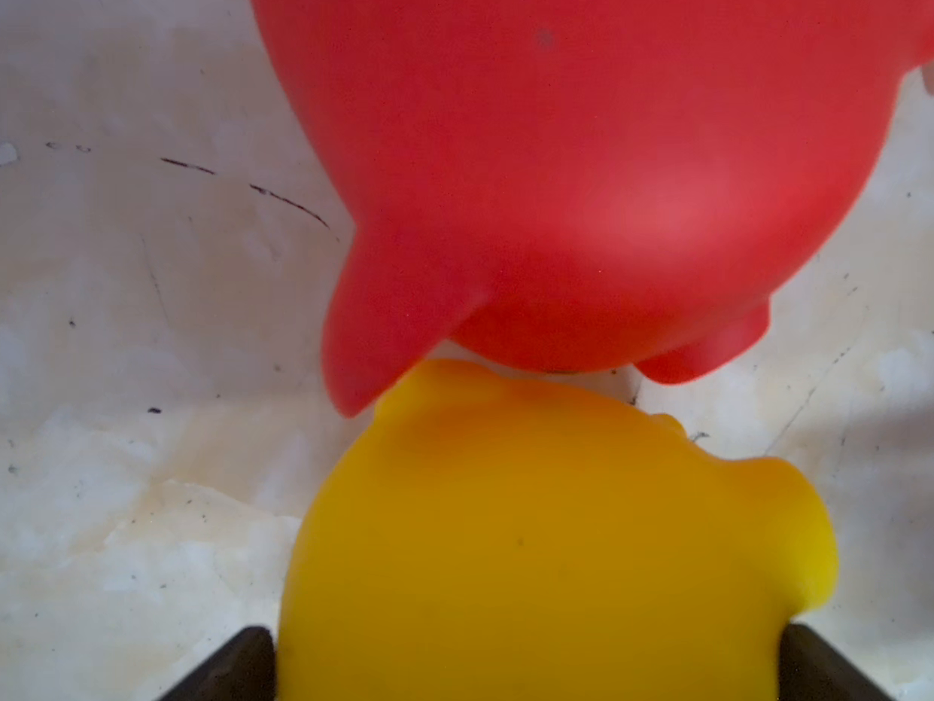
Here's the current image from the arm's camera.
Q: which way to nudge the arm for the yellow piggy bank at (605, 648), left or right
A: right
